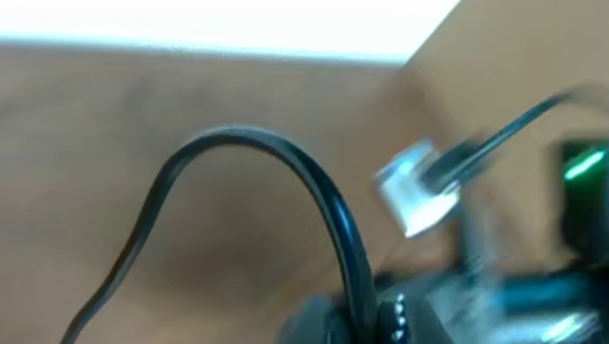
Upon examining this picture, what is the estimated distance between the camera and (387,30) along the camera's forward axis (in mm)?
956

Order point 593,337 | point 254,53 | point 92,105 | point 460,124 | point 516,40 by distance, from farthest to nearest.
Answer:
1. point 460,124
2. point 516,40
3. point 254,53
4. point 92,105
5. point 593,337

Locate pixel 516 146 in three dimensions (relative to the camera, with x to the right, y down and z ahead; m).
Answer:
(0.334, -0.039, 0.928)

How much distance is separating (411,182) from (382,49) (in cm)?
72.0

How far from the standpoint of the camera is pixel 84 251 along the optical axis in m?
0.525

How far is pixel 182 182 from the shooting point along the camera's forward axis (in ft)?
2.037

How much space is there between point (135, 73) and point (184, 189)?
150 mm

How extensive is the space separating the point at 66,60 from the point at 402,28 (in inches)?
21.26

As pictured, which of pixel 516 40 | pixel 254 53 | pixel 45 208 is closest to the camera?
pixel 45 208

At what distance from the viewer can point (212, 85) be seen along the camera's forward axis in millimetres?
726

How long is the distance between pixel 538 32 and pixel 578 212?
654 millimetres

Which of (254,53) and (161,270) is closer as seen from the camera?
(161,270)

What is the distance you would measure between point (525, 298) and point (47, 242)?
0.381 meters

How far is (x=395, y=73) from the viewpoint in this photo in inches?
38.96

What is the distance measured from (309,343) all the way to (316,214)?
24.37 inches

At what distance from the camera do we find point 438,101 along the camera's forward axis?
3.331ft

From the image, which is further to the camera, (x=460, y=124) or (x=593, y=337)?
(x=460, y=124)

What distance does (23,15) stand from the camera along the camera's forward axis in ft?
2.009

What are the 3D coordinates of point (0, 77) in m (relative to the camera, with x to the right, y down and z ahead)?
(-0.275, -0.087, 0.576)

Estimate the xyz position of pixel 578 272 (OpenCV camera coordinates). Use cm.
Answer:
(14.1, 5.2, 30.6)

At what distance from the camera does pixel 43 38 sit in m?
0.631

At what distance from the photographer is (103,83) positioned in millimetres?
639

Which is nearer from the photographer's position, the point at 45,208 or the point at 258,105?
the point at 45,208
